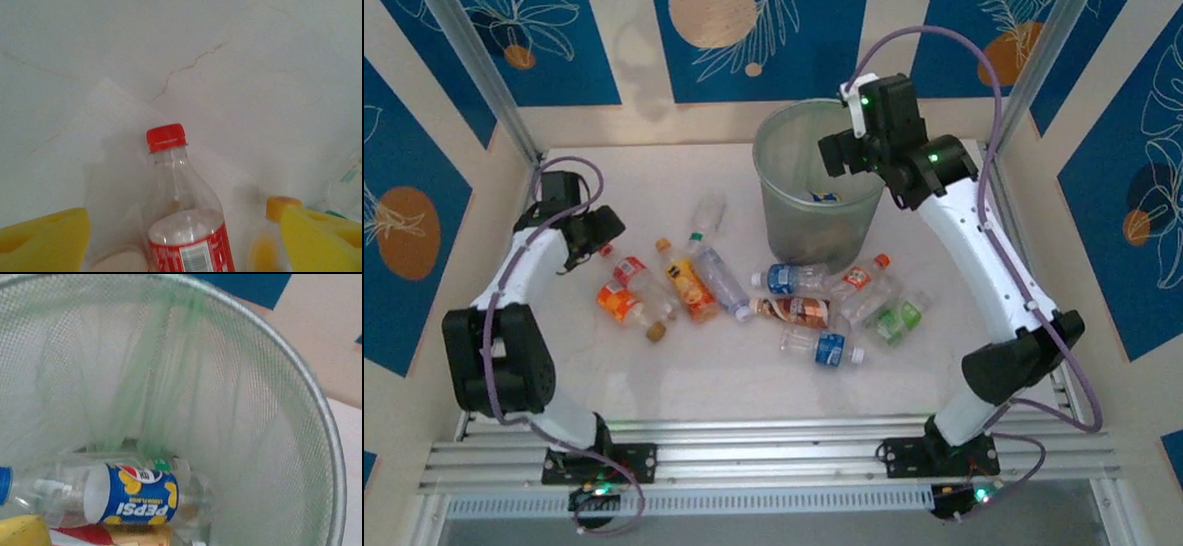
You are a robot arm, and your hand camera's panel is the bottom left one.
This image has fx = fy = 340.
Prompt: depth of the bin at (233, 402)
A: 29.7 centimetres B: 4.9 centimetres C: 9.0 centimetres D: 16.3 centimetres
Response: A: 29.7 centimetres

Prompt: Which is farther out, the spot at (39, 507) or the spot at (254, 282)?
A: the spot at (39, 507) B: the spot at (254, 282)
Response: B: the spot at (254, 282)

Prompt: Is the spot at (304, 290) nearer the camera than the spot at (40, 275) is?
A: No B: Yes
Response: A: No

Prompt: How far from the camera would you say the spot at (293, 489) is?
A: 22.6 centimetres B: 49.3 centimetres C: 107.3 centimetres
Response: A: 22.6 centimetres

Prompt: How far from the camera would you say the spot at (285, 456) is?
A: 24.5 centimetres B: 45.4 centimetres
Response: A: 24.5 centimetres

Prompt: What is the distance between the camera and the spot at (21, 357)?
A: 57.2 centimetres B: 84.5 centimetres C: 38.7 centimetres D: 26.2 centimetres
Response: D: 26.2 centimetres

